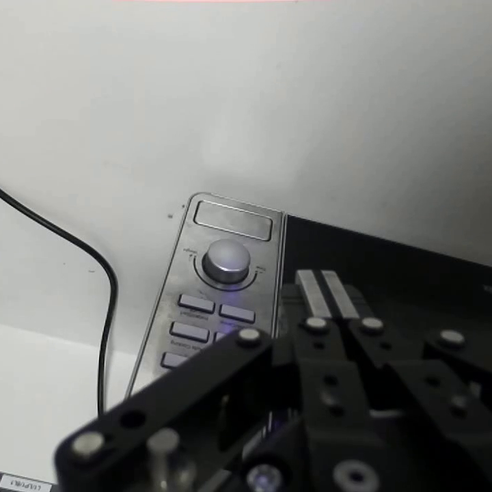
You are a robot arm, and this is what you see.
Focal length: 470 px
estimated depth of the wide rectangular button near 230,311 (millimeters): 299
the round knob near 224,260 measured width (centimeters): 3.2
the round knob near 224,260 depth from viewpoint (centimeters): 31.5
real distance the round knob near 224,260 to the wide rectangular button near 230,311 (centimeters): 3.6
